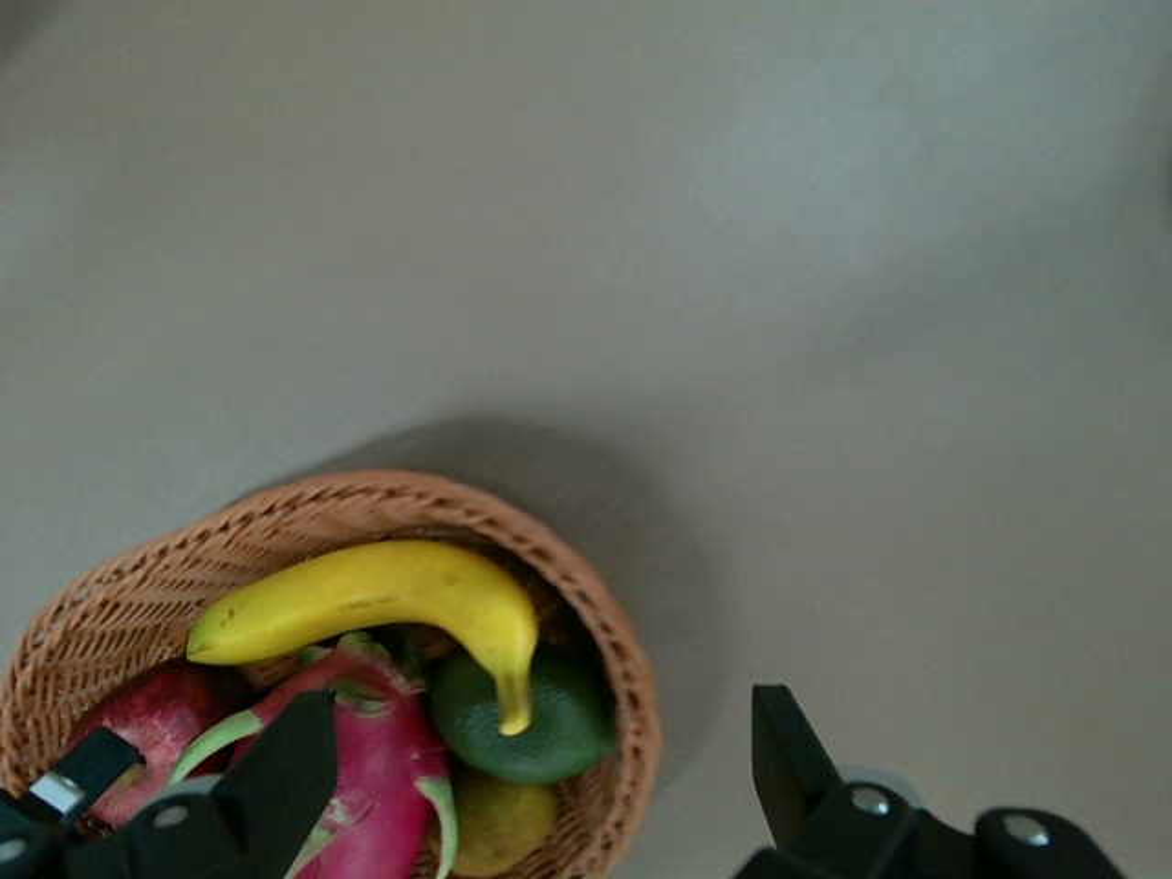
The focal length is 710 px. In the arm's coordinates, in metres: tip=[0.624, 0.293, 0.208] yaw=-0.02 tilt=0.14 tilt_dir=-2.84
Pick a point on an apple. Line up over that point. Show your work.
Apple: pixel (173, 700)
Spot straight below the gripper: (619, 491)
Error right in the image ≈ -0.208 m
Error up in the image ≈ -0.088 m
Image right, in the arm's axes = (cos(yaw), sin(yaw)) = (cos(-0.02), sin(-0.02)) = (1.000, -0.020)
Image up, in the arm's axes = (-sin(yaw), cos(yaw)) = (0.020, 1.000)
Move = error right * image right + error up * image up = -0.208 * (1.000, -0.020) + (-0.088) * (0.020, 1.000) = (-0.210, -0.084) m
Goal = tip + move = (0.624, 0.293) + (-0.210, -0.084) = (0.414, 0.209) m
Distance to move = sqrt((-0.210)^2 + (-0.084)^2) = 0.226 m
Lined up already (within 0.02 m)? 0.226 >= 0.02, so no
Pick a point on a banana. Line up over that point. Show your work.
Banana: pixel (396, 581)
Spot straight below the gripper: (619, 491)
Error right in the image ≈ -0.098 m
Error up in the image ≈ -0.030 m
Image right, in the arm's axes = (cos(yaw), sin(yaw)) = (cos(-0.02), sin(-0.02)) = (1.000, -0.020)
Image up, in the arm's axes = (-sin(yaw), cos(yaw)) = (0.020, 1.000)
Move = error right * image right + error up * image up = -0.098 * (1.000, -0.020) + (-0.030) * (0.020, 1.000) = (-0.099, -0.028) m
Goal = tip + move = (0.624, 0.293) + (-0.099, -0.028) = (0.525, 0.265) m
Distance to move = sqrt((-0.099)^2 + (-0.028)^2) = 0.103 m
Lined up already (within 0.02 m)? 0.103 >= 0.02, so no
